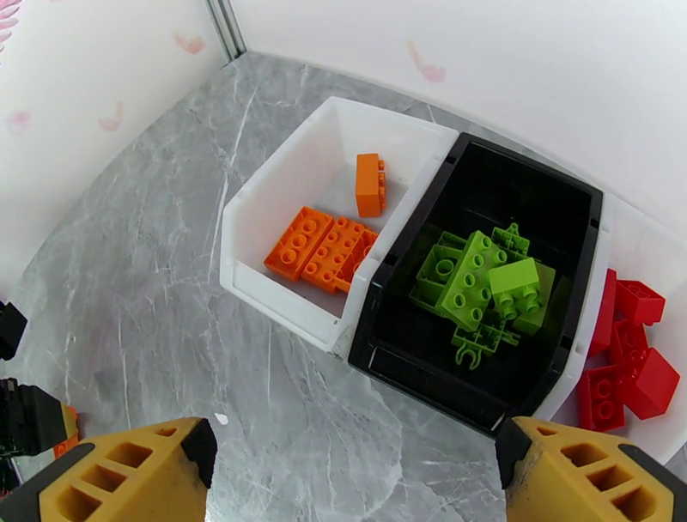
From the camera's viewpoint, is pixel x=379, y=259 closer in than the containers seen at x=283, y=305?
Yep
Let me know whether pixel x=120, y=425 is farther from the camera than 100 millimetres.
Yep
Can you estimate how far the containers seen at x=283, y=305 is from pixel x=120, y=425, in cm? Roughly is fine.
21 centimetres
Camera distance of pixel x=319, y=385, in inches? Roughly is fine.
10 inches
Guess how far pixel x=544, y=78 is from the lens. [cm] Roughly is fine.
29 centimetres
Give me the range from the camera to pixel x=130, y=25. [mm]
398 millimetres
